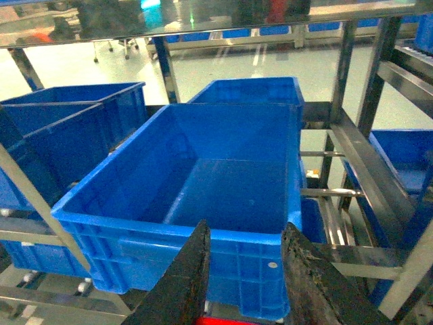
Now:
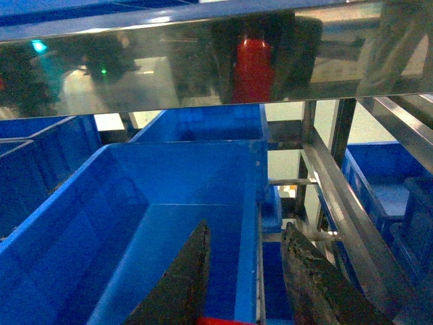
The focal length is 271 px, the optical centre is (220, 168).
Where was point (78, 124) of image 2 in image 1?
[130, 96]
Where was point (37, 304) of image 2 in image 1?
[124, 211]
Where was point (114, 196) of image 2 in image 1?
[171, 148]
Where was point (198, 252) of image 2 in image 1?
on the gripper
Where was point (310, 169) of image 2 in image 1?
[336, 145]
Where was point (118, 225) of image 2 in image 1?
[173, 172]
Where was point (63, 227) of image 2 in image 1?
[141, 159]
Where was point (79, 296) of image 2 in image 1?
[148, 217]
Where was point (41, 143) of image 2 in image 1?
[106, 107]
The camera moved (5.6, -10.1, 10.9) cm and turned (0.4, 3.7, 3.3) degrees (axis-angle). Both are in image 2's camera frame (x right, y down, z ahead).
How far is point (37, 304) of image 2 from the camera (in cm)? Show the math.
Same point in image 1: (124, 211)
Lens distortion: small
Without the rotation = (124, 211) rotated by (-0.4, -3.7, -3.3) degrees = (106, 220)
Parallax in y = 220 - 304 = -84 px
Pixels from centre = 220 - 168 = 52 px
Depth = (focal length * move down - pixels from centre * move ahead) / parallax = (271 * (-10.1) - 52 * 10.9) / (-84) = (-2737.1 - 566.8) / (-84) = -3303.9 / (-84) = 39.3 cm
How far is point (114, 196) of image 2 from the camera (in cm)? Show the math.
Same point in image 1: (171, 148)
Lens distortion: small
Without the rotation = (171, 148) rotated by (-0.4, -3.7, -3.3) degrees = (152, 153)
Parallax in y = 153 - 196 = -43 px
Pixels from centre = 153 - 168 = -15 px
Depth = (focal length * move down - pixels from centre * move ahead) / parallax = (271 * (-10.1) - (-15) * 10.9) / (-43) = (-2737.1 - (-163.5)) / (-43) = -2573.6 / (-43) = 59.9 cm
